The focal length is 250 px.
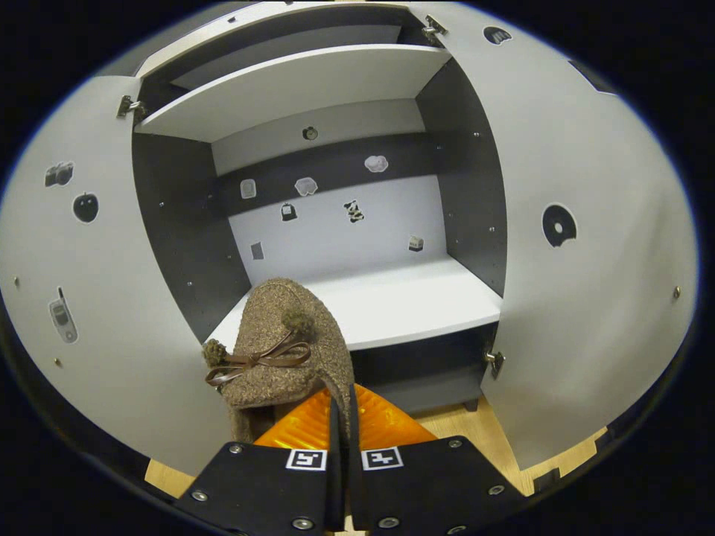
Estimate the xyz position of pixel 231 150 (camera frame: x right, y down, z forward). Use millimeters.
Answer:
(-299, -329, 454)

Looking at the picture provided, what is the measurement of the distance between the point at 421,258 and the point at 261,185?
43.9 cm

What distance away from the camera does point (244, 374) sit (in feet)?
0.396

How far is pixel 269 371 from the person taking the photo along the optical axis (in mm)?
122

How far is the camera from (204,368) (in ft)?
1.010

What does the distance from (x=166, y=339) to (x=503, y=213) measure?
1.695 feet

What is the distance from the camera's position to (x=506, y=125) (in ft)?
0.565

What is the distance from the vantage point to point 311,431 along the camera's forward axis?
3.25 inches

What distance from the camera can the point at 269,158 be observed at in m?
0.472

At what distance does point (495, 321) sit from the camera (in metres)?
0.323

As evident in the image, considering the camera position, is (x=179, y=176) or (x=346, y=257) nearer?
(x=179, y=176)

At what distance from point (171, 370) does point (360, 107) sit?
685 mm

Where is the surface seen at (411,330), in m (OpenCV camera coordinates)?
(0.076, 0.098, 0.313)

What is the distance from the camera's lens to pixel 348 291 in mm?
477

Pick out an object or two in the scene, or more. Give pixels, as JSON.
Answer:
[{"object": "shoe", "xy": [281, 343]}]

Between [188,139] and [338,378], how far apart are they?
22.84 inches

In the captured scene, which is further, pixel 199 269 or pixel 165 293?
pixel 199 269
